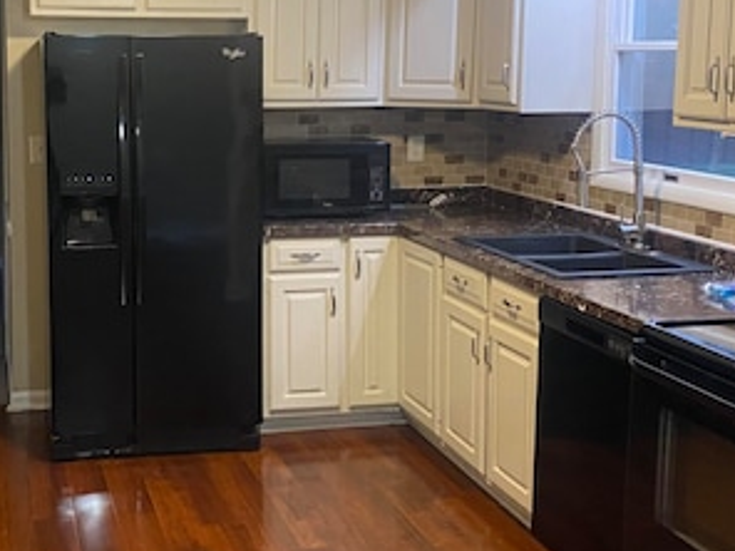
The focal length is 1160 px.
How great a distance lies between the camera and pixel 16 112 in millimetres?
4688

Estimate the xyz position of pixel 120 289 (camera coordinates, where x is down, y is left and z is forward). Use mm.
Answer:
(53, 939, 4336)

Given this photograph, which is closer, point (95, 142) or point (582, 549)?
point (582, 549)

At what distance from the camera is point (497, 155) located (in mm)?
5269

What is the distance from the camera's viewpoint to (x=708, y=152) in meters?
3.98

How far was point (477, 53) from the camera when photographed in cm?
474

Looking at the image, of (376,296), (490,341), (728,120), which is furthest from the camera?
(376,296)

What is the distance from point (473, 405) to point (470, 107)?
4.34 feet

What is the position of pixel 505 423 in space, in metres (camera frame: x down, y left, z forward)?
(0.48, -0.44, 3.91)

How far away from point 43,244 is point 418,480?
6.12 ft

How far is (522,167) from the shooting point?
5062mm

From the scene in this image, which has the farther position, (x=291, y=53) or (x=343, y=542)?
(x=291, y=53)

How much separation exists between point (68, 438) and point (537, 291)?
1.91 m

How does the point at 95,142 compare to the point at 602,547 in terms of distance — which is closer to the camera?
the point at 602,547

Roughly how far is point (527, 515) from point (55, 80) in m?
2.23

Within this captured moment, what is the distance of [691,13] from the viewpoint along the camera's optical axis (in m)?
3.40

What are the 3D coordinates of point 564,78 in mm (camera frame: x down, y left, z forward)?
(-749, -736, 4493)

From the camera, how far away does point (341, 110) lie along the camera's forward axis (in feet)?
16.9

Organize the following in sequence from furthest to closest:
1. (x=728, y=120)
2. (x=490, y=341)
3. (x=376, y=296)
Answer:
(x=376, y=296)
(x=490, y=341)
(x=728, y=120)

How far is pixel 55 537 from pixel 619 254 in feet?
6.94

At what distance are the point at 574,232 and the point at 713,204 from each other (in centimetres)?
73

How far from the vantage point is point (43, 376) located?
494cm

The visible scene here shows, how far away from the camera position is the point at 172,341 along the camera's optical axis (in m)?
4.43
